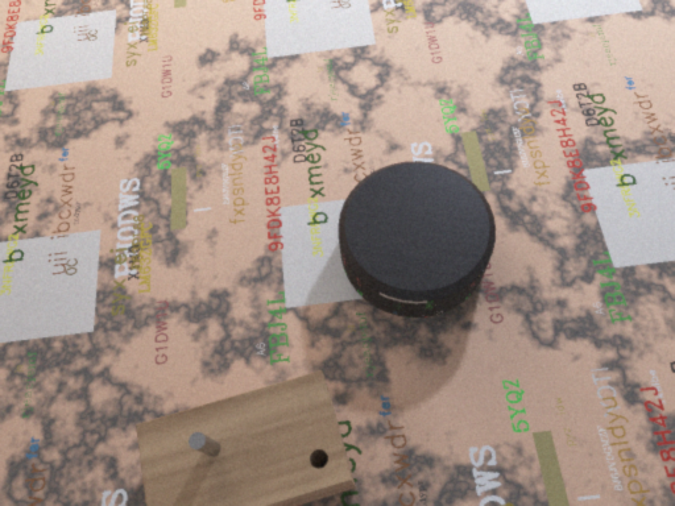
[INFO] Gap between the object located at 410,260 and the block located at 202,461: 5 cm
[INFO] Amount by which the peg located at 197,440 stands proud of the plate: 3 cm
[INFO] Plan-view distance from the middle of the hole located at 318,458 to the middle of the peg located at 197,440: 5 cm
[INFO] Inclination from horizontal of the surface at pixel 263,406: 0°
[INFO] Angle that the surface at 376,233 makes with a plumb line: 90°
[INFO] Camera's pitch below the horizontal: 65°
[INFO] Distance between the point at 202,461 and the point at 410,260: 14 cm
